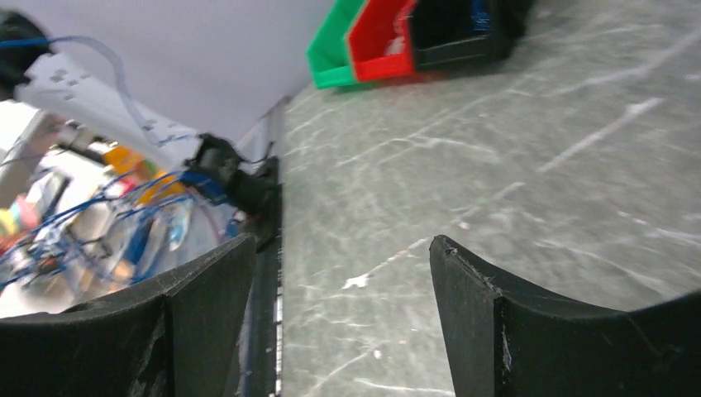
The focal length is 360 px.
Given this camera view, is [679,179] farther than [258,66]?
No

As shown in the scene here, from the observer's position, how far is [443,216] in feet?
1.158

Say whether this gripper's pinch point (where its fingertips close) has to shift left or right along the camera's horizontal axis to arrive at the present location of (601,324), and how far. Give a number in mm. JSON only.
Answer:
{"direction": "right", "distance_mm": 37}

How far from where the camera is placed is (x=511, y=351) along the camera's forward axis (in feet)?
0.237

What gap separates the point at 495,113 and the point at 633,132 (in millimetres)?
127

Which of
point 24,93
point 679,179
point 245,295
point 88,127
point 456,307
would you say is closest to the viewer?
point 456,307

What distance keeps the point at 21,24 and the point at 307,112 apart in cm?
40.9

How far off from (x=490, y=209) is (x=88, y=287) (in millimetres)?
2858

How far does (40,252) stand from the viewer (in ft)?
7.425

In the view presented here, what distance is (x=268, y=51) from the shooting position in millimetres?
730

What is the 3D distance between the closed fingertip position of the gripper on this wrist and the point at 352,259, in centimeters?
26.7

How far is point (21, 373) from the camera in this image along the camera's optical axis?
4.9 cm

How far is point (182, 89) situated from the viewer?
76.6cm

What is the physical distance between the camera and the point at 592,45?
0.333 m

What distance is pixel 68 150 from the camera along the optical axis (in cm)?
90.8

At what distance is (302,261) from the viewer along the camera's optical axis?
47.3 cm

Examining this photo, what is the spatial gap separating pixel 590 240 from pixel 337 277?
0.837 ft

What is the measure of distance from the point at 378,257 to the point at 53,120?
3.104ft

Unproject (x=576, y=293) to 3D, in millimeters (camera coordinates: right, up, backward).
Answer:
(151, -66, -245)

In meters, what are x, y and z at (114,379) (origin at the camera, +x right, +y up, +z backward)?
(-0.043, -0.032, -0.063)

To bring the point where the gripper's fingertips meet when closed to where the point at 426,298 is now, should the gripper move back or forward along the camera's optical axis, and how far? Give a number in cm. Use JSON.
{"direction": "forward", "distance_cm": 17.2}

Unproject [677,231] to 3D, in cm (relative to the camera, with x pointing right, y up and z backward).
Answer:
(20.3, -2.2, -22.4)

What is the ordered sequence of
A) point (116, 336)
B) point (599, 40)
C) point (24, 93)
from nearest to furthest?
point (116, 336) < point (599, 40) < point (24, 93)

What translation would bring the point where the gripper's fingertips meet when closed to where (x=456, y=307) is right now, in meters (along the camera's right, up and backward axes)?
(0.036, -0.015, 0.039)

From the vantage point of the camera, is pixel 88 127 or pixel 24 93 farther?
pixel 88 127

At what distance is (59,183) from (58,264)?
998 millimetres

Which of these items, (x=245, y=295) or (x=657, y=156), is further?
(x=657, y=156)
